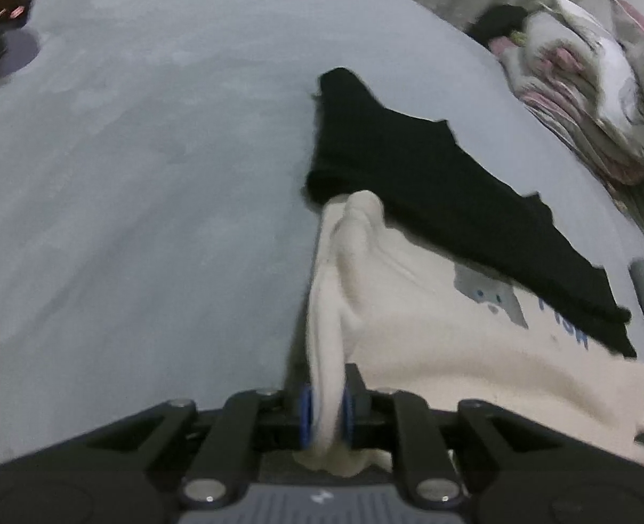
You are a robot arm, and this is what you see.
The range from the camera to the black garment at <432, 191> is 27.7 centimeters.
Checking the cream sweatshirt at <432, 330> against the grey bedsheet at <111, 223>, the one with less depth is the grey bedsheet.
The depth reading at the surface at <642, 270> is 52.6 centimeters.
